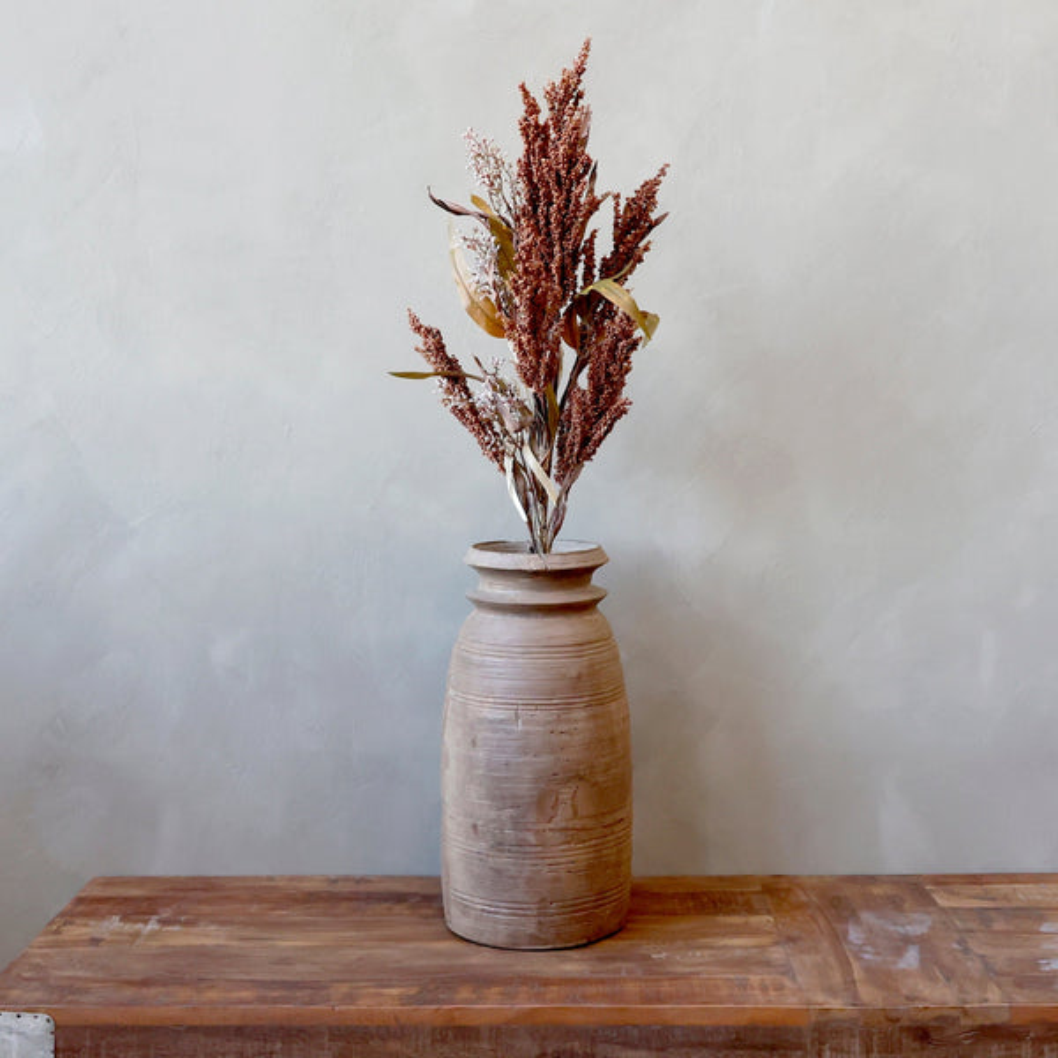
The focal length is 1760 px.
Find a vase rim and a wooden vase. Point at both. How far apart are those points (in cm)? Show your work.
Vase rim: pixel (533, 559), depth ≈ 173.4 cm
Wooden vase: pixel (536, 757), depth ≈ 170.7 cm
Gap across the image ≈ 19.1 cm
Depth gap = 173.4 − 170.7 = 2.7 cm
Straight-line distance = √(gap across the image² + depth gap²) = √(19.1² + 2.7²) = 19.3 cm
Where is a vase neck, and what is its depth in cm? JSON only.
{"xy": [535, 577], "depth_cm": 174.2}
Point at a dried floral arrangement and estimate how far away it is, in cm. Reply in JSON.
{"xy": [543, 305], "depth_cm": 168.7}
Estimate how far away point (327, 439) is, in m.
1.981
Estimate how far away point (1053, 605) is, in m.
1.993
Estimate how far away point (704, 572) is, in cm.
198.9
